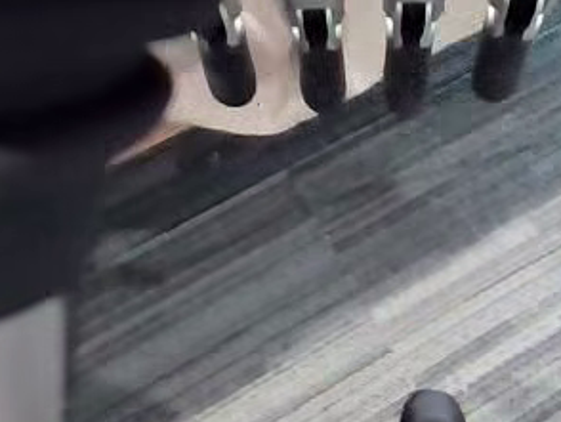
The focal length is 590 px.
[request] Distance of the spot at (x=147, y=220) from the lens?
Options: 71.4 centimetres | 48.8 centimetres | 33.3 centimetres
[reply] 71.4 centimetres
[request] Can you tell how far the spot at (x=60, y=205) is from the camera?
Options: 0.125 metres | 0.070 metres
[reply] 0.070 metres
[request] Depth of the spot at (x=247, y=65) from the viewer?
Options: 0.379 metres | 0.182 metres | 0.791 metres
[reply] 0.182 metres
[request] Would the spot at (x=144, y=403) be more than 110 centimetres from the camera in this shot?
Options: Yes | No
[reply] No
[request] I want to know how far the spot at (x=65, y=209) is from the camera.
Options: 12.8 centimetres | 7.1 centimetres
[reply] 7.1 centimetres
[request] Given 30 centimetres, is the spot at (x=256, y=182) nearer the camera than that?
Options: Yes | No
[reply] No
